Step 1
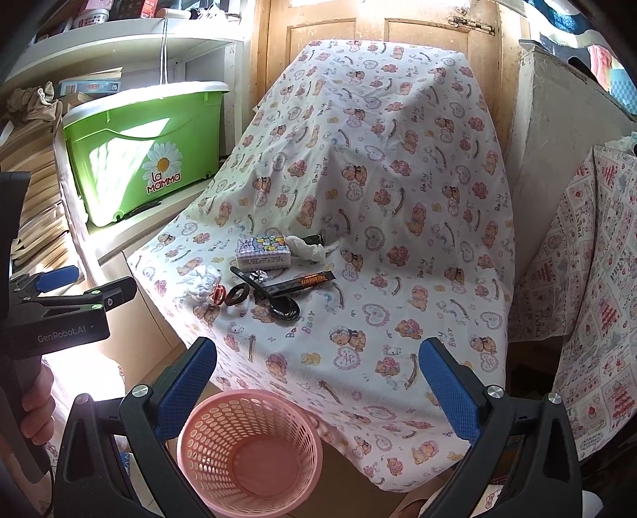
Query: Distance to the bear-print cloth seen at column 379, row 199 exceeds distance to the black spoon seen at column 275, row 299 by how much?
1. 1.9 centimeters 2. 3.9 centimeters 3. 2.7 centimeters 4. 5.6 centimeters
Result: 4
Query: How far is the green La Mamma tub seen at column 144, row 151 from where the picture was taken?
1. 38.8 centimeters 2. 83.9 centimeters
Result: 1
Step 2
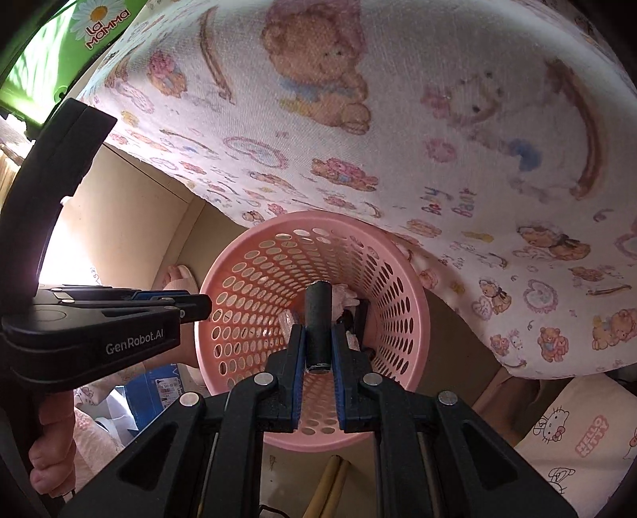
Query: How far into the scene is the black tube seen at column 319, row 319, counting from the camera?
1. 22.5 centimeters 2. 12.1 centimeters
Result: 2
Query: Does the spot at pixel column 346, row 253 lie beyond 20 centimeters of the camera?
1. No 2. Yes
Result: 2
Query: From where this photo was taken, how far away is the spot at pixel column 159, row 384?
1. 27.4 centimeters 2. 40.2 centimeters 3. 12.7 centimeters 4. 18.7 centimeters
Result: 2
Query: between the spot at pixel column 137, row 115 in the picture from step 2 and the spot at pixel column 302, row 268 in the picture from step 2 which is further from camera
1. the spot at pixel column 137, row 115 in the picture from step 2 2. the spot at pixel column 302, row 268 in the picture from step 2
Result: 2
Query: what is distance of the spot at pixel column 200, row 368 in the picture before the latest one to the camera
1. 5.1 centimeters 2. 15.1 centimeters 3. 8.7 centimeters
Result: 3
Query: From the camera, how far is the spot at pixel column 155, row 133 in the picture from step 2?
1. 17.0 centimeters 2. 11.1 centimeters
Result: 2
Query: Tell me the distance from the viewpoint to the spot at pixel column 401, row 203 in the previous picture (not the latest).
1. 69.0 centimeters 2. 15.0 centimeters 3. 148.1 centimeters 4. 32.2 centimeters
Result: 4
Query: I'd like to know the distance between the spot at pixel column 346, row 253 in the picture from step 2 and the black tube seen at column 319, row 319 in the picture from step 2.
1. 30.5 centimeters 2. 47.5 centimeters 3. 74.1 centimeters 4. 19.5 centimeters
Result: 4
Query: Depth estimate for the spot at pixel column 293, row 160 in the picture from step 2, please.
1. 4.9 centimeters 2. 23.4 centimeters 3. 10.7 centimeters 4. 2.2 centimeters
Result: 3
